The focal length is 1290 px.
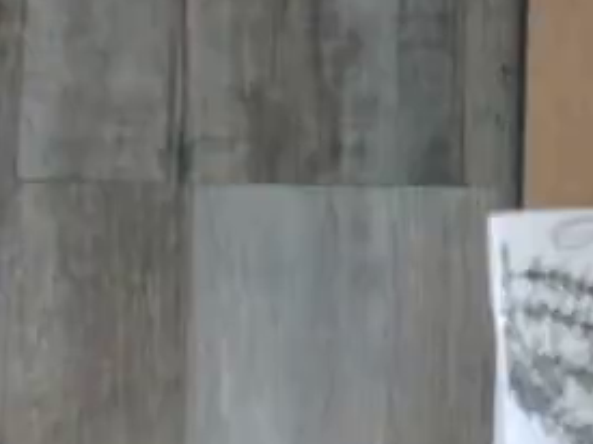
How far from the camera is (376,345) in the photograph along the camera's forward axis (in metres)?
0.388

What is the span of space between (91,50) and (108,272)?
0.069 meters

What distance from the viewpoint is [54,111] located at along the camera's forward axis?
40.9 cm

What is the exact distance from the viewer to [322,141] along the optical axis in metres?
0.397

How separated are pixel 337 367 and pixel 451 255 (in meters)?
0.048

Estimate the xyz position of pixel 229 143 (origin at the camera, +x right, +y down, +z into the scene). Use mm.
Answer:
(-20, -24, 401)

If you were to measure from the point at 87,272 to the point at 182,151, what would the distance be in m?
0.046

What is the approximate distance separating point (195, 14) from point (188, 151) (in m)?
0.043

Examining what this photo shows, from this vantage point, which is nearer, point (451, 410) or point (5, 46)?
point (451, 410)

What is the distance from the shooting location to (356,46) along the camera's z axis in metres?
0.399

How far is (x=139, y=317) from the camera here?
39.8 cm

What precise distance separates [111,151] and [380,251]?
0.088m

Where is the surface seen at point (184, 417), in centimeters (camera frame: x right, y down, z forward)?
(-3.3, 5.7, 39.3)

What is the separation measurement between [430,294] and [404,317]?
0.010 meters

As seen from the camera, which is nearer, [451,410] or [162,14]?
[451,410]

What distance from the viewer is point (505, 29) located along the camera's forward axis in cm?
39.3

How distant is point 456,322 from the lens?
385 millimetres

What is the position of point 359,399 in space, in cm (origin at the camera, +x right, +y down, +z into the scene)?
(1.8, 5.3, 38.7)

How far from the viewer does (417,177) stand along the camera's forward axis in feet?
1.284

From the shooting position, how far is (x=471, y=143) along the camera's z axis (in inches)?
15.37
